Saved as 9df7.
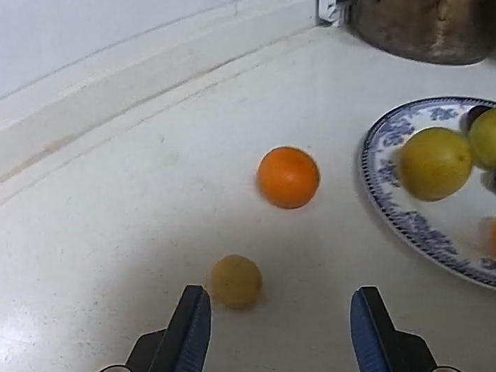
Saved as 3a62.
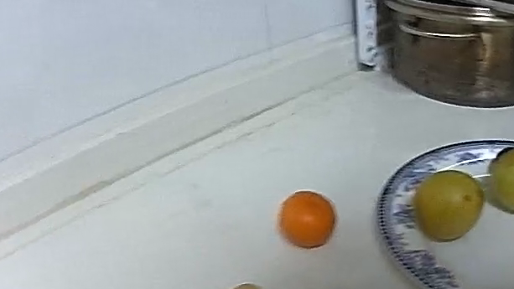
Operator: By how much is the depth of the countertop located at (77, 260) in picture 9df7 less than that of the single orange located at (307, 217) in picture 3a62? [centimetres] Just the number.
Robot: 10.2
